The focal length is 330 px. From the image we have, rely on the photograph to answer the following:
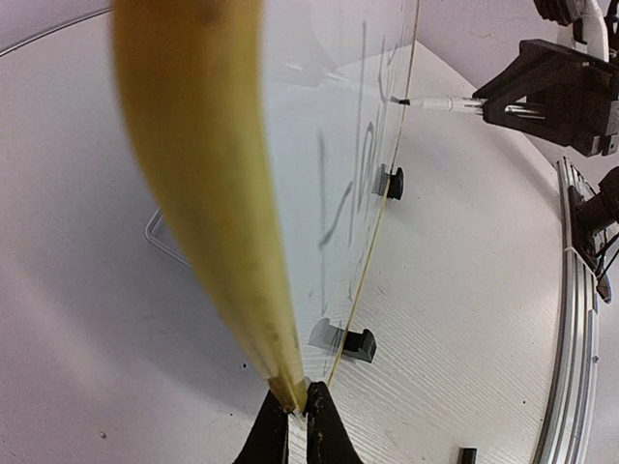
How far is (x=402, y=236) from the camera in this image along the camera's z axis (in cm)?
28.9

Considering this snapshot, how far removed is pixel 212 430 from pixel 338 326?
0.109m

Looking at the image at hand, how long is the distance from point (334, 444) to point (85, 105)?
311mm

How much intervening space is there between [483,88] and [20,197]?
13.41 inches

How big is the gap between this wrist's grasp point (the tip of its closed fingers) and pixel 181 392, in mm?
113

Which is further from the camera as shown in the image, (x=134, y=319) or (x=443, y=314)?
(x=443, y=314)

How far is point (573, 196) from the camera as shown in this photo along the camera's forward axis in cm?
49.0

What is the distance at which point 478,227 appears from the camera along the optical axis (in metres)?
0.339

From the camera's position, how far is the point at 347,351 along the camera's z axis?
0.204 meters

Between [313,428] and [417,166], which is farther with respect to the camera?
[417,166]

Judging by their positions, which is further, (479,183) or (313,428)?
(479,183)

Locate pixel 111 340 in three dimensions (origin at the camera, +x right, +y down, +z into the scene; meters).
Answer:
(-0.114, 0.069, 0.168)

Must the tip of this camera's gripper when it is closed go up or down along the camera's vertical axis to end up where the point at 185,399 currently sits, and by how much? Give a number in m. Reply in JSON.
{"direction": "down", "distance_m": 0.050}

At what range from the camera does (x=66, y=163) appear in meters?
0.209

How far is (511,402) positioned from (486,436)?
1.92 inches

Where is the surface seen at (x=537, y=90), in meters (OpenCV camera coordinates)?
(0.154, -0.089, 0.164)

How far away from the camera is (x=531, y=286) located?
33.0cm

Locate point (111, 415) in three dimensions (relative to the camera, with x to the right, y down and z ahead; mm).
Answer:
(-109, 109, 146)

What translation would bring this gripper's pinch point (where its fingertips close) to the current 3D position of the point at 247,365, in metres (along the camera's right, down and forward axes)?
(-0.034, 0.035, 0.097)

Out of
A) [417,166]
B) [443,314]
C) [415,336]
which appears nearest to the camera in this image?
[415,336]

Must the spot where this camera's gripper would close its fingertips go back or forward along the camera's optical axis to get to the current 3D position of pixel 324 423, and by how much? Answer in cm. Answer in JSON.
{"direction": "back", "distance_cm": 2.5}

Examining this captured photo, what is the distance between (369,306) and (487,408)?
152mm

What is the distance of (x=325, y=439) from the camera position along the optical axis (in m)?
0.063

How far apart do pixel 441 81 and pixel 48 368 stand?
64.7 centimetres

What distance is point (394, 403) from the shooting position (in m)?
0.208

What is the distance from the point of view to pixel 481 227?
1.120 ft

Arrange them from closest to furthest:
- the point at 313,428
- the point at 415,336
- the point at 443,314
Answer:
1. the point at 313,428
2. the point at 415,336
3. the point at 443,314
